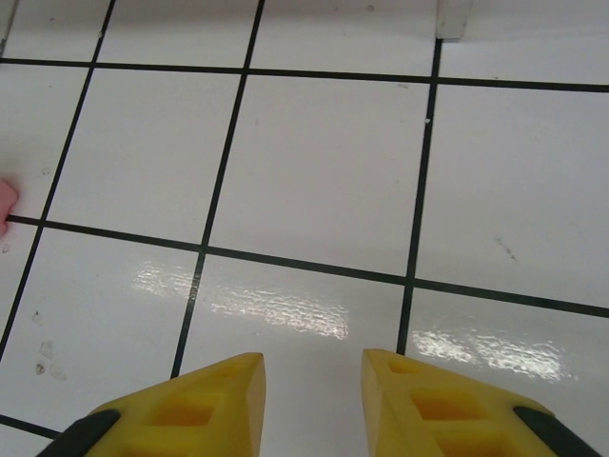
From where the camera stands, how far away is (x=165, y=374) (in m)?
0.18

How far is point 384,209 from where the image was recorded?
0.17 m

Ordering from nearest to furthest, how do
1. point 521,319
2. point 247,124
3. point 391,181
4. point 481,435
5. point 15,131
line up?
point 481,435 < point 521,319 < point 391,181 < point 247,124 < point 15,131

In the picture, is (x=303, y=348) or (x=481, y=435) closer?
(x=481, y=435)

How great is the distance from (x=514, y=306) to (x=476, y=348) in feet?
0.08

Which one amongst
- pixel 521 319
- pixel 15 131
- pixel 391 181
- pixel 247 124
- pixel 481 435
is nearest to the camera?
pixel 481 435

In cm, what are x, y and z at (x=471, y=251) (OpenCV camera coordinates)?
(7.3, 0.8, 16.4)

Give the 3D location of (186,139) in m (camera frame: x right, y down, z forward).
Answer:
(-0.064, -0.050, 0.203)

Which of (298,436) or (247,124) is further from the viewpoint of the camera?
(247,124)

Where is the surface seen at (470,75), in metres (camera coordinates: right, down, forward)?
(0.081, -0.076, 0.182)

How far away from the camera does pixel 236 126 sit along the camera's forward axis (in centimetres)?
19.9

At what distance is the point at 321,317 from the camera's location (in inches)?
6.67

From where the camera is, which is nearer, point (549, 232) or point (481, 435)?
point (481, 435)

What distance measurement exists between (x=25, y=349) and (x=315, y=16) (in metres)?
0.23

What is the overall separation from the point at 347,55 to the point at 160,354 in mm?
178

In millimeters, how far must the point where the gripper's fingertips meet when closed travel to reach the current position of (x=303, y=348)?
77

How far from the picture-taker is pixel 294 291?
0.572 feet

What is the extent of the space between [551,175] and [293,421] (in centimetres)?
15.6

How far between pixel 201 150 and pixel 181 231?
45mm

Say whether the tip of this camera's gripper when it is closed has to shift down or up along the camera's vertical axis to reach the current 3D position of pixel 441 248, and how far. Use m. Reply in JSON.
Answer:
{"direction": "up", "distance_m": 0.027}

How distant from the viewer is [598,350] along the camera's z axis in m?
0.15

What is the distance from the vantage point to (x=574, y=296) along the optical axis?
0.15 metres

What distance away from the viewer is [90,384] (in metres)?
0.18

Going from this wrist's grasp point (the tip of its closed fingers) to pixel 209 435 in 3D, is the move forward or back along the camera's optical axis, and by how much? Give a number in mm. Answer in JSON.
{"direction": "back", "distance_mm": 37}

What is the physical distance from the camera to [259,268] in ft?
0.59

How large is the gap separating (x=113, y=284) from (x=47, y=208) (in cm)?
6.4

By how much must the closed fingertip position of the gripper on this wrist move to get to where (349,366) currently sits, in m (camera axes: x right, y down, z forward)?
(0.018, 0.024, 0.070)
